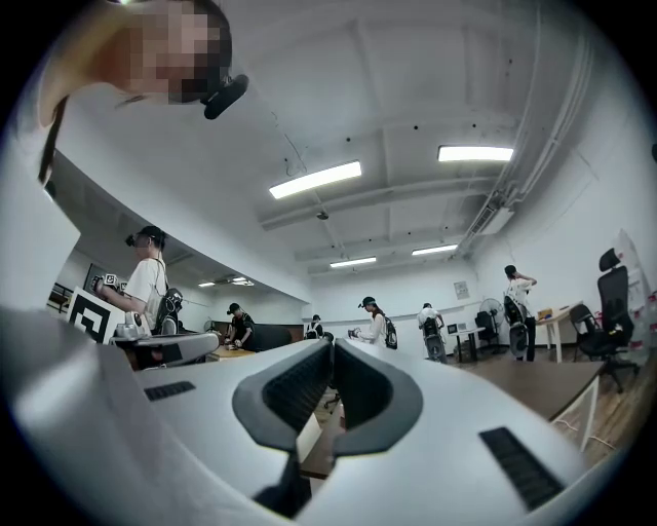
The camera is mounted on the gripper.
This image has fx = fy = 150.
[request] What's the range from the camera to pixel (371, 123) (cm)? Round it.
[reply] 174 cm
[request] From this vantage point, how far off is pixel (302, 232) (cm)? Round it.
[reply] 390 cm
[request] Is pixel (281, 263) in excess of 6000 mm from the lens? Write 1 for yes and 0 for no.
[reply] 0
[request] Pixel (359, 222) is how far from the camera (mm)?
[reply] 3571 mm
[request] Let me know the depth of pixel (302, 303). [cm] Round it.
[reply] 539 cm
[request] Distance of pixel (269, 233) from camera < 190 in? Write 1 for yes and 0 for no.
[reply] 1
